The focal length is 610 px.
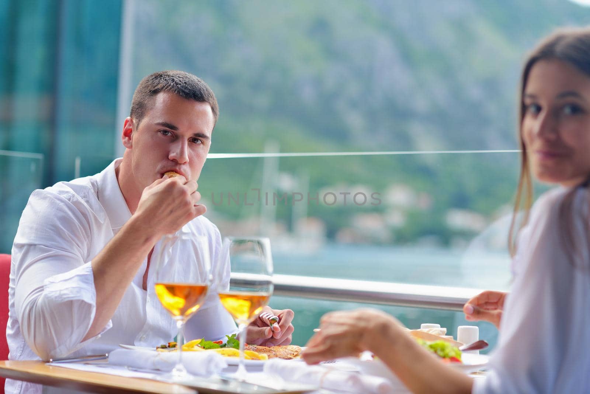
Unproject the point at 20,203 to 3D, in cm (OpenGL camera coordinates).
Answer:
(-148, -4, -329)

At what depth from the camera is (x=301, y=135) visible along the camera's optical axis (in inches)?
683

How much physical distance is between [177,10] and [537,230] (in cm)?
1575

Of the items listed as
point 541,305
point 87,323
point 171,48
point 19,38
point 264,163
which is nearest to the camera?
point 541,305

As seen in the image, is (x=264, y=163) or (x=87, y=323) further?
(x=264, y=163)

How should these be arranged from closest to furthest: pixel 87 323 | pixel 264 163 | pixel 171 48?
1. pixel 87 323
2. pixel 264 163
3. pixel 171 48

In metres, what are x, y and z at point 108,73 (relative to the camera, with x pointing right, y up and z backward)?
(-1.12, 0.74, -3.68)

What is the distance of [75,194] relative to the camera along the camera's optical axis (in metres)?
1.59

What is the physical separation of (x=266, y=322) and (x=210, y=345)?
0.27 metres

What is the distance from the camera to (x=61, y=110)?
3.51 metres

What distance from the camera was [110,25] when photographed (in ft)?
12.0

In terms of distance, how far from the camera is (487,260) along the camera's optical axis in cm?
347

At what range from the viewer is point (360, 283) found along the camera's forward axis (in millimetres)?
2254

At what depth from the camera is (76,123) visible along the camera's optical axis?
356 centimetres

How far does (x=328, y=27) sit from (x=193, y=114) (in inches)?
675

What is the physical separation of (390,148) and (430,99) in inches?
71.4

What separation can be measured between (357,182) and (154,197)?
13.8 metres

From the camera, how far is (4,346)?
164 centimetres

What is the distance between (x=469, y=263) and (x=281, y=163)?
3.83 ft

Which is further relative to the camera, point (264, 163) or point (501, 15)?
point (501, 15)

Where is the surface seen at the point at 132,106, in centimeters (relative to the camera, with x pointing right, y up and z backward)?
(-50, 28, -186)

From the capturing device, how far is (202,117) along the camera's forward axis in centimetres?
173
